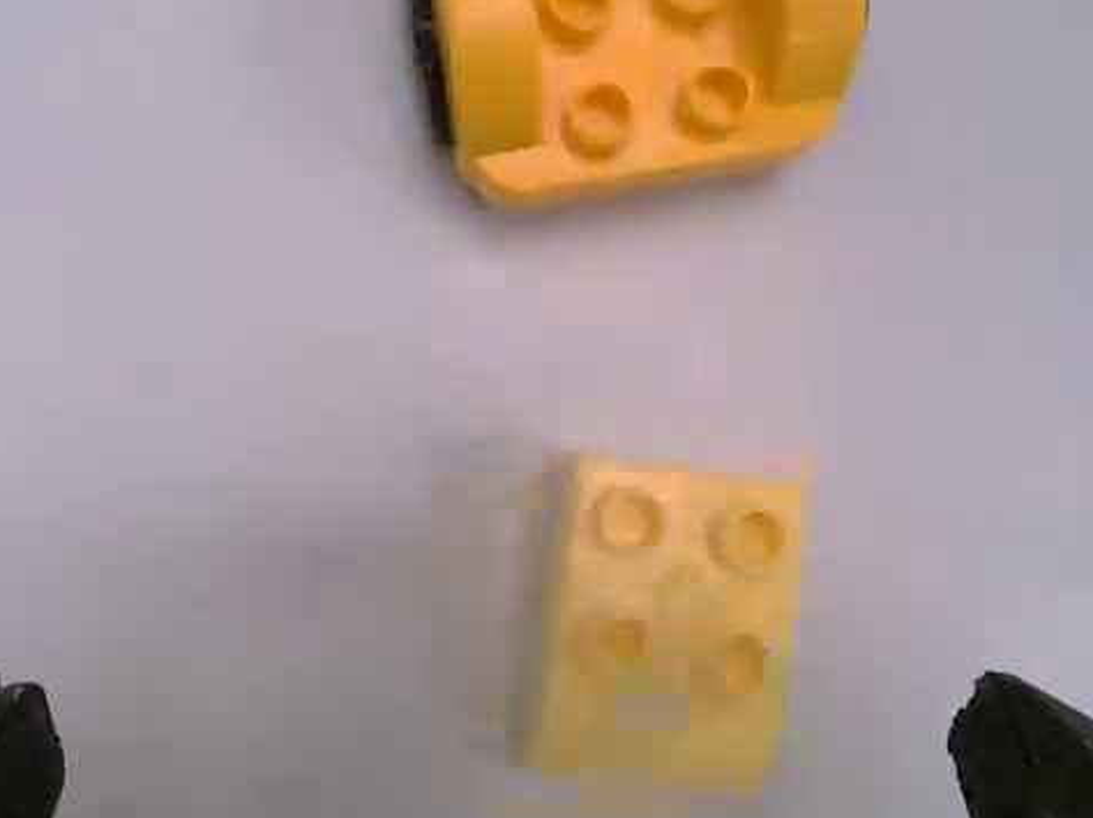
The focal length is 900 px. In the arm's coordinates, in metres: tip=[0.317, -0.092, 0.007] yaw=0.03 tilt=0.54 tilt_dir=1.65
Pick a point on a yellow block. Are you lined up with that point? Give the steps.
Yellow block: at (665, 618)
Spot straight below the gripper: (500, 653)
Gap right in the image ≈ 0.021 m
Gap up in the image ≈ 0.008 m
Image right, in the arm's axes = (cos(yaw), sin(yaw)) = (cos(0.03), sin(0.03)) = (1.000, 0.030)
Image up, in the arm's axes = (-sin(yaw), cos(yaw)) = (-0.030, 1.000)
Move = gap right * image right + gap up * image up = 0.021 * (1.000, 0.030) + 0.008 * (-0.030, 1.000) = (0.021, 0.009) m
Target = tip + move = (0.317, -0.092) + (0.021, 0.009) = (0.338, -0.083) m
Distance to move = sqrt(0.021^2 + 0.009^2) = 0.023 m
Lined up (within 0.02 m)? 0.023 >= 0.02, so no
